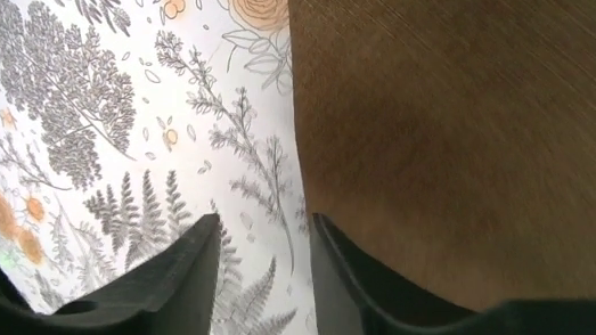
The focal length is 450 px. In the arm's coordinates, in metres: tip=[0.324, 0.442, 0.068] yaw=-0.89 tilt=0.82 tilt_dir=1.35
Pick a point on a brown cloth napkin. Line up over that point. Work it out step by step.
Brown cloth napkin: pixel (462, 16)
Going straight down, the gripper lands at: (325, 189)
Error right in the picture ≈ 0.046 m
Error up in the picture ≈ 0.067 m
Picture right, in the arm's axes = (cos(yaw), sin(yaw)) = (cos(-0.89), sin(-0.89)) = (0.629, -0.777)
Picture up, in the arm's axes = (-sin(yaw), cos(yaw)) = (0.777, 0.629)
Move = error right × picture right + error up × picture up = 0.046 × (0.629, -0.777) + 0.067 × (0.777, 0.629) = (0.081, 0.006) m
New position = tip + move = (0.324, 0.442) + (0.081, 0.006) = (0.405, 0.448) m
Distance to move = √(0.081² + 0.006²) = 0.081 m
Lined up to begin with (within 0.02 m)? 0.081 ≥ 0.02, so no
